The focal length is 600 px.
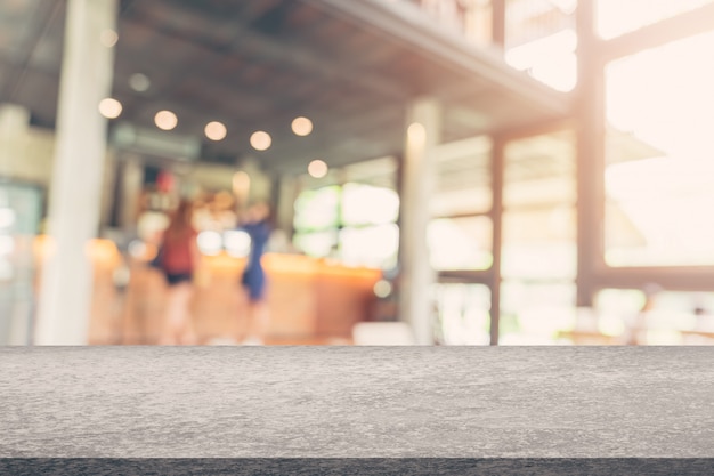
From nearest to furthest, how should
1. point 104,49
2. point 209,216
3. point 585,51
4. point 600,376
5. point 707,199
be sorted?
point 600,376 < point 104,49 < point 707,199 < point 585,51 < point 209,216

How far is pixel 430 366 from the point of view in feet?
4.13

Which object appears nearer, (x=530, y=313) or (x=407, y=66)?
(x=407, y=66)

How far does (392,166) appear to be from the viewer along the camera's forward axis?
10.1 meters

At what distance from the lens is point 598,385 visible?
1.14 metres

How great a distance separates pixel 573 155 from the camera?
7.39m

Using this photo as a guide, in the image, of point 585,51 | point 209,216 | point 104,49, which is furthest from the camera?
point 209,216

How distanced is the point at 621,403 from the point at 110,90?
25.3 ft

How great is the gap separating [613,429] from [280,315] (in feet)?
23.2

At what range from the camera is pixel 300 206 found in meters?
12.1

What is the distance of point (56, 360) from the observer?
124 cm

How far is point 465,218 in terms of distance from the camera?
27.8 ft

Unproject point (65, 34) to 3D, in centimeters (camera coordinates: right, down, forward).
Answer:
(-289, -202, 594)

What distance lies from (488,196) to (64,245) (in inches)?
211

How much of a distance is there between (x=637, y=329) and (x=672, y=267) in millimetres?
1145

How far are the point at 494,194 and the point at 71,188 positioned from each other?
5.25m

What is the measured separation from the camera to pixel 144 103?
8.11 meters

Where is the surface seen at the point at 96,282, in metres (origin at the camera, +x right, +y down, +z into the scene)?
(-2.72, 0.46, 6.24)

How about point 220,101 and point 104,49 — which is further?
point 220,101

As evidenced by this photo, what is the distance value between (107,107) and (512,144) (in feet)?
17.9

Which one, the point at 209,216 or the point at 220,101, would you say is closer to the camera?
the point at 220,101

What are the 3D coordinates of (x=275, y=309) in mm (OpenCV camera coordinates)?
(-1050, 925, 7699)

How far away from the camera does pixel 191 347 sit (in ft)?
4.77
